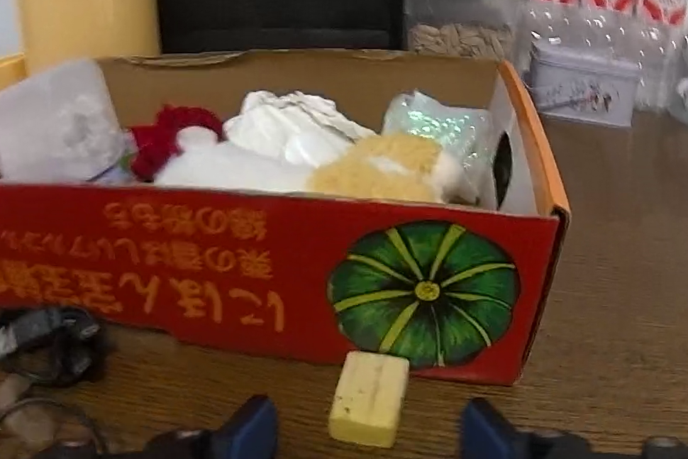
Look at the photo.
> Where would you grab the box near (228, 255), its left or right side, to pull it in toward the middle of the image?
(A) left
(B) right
(B)
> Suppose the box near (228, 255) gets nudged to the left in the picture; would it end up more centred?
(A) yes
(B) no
(B)
